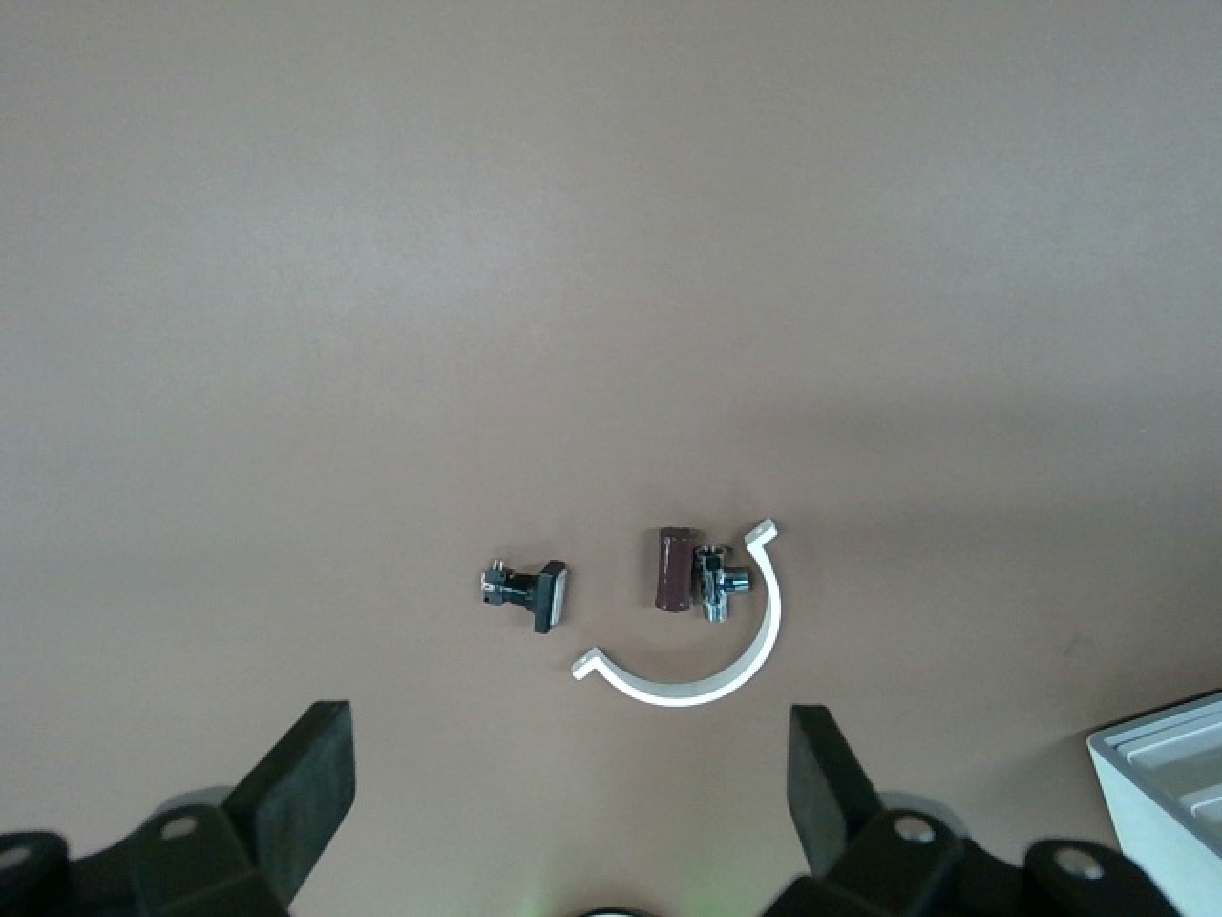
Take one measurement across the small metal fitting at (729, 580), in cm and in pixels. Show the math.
True size ≈ 3.9 cm
Endpoints: (701, 586), (750, 576)
Size in pixels = √((750 - 701)² + (586 - 576)²) = 50 px
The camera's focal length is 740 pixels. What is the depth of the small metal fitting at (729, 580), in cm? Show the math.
Distance from the camera = focal length × true size / size in pixels = 740 × 3.9 / 50 = 57.7 cm
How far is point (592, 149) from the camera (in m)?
0.533
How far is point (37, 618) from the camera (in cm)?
61.7
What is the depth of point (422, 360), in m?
0.567
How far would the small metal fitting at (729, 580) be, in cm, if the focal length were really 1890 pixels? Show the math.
Distance from the camera = focal length × true size / size in pixels = 1890 × 3.9 / 50 = 147.4 cm
